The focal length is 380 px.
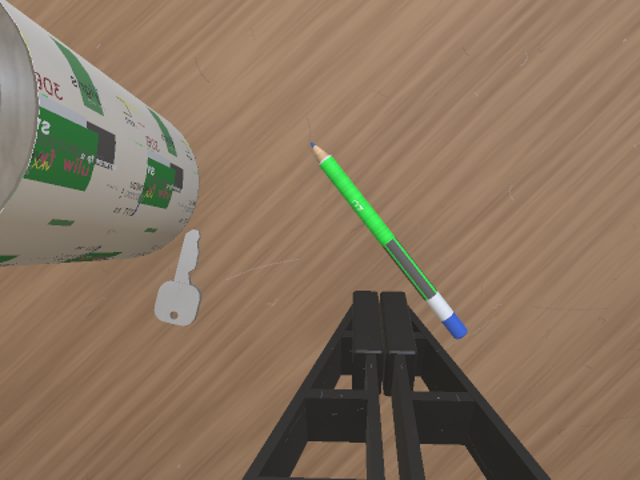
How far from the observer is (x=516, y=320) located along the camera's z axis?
18.7cm

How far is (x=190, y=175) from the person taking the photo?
0.588 feet

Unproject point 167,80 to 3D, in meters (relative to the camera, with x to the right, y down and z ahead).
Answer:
(-0.076, -0.079, 0.197)

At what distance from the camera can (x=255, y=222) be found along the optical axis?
0.636 feet

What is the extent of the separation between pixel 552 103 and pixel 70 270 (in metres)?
0.255

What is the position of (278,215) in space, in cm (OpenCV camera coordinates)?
(-2.1, -1.2, 19.3)

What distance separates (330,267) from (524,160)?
0.112 m

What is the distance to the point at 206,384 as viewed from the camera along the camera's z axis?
19.4cm

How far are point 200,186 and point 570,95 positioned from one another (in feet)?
0.630

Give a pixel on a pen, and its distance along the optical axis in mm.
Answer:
(390, 243), 183 mm

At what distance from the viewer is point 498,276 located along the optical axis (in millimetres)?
188

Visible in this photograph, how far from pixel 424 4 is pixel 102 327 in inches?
8.97

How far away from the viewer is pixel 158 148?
14.9cm

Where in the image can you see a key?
(182, 287)

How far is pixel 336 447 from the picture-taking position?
0.190 metres

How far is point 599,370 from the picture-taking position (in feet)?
0.608

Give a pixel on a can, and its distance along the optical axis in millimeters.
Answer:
[35, 150], 91 millimeters
